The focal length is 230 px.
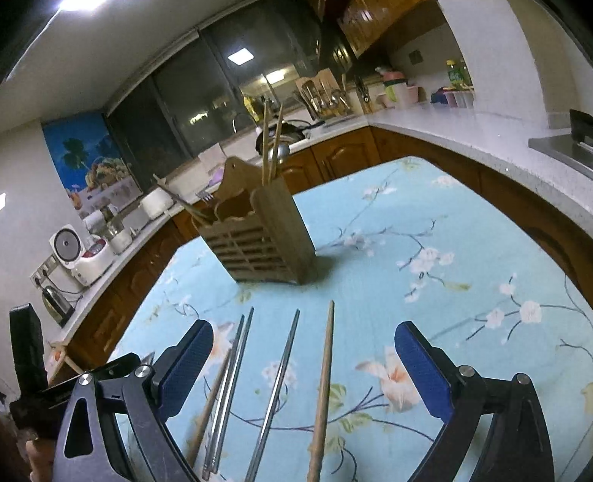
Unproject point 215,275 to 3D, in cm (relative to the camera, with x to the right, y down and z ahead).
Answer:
(-16.5, 6.7, 45.1)

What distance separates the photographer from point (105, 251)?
41.48 inches

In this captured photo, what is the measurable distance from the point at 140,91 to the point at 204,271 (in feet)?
7.82

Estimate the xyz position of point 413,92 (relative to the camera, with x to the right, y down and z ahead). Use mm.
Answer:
(724, -958, 1128)

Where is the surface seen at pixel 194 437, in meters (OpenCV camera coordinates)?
(-0.110, 0.204, 0.163)

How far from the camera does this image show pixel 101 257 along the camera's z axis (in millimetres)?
1014

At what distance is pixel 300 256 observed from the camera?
0.32 m

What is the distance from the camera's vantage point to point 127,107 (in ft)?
5.46

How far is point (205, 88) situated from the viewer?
5.418 ft

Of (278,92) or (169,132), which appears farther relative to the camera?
(169,132)

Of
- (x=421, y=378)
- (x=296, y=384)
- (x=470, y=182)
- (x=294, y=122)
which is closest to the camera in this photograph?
(x=421, y=378)

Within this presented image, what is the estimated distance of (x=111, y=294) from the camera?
2.891 feet

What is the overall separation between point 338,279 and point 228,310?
0.17m

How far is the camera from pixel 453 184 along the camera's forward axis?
1.134 feet

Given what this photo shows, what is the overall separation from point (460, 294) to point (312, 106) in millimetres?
1571

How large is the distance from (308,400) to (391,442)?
83 mm

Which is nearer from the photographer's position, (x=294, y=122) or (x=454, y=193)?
(x=454, y=193)

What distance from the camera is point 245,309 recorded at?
317 millimetres

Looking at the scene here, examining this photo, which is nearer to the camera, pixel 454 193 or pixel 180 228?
pixel 454 193

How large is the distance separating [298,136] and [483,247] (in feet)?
4.27

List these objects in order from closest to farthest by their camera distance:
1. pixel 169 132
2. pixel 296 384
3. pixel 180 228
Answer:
pixel 296 384 < pixel 180 228 < pixel 169 132

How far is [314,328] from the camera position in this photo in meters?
0.24

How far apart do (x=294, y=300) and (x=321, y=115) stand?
1.50 m
